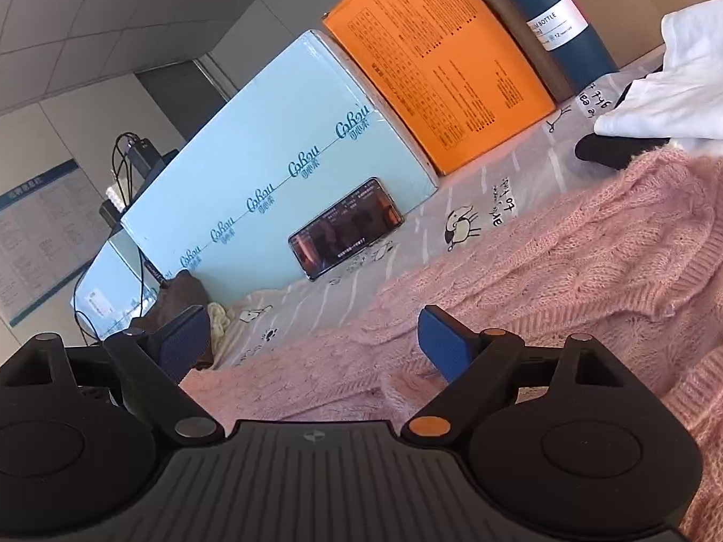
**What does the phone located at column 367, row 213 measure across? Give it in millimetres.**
I'd put it at 70 mm.

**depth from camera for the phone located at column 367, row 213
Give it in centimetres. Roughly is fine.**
I'd say 51 cm.

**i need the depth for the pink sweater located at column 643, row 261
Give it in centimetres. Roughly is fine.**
Roughly 13 cm.

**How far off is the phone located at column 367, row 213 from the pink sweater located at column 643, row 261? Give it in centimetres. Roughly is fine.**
approx 39 cm

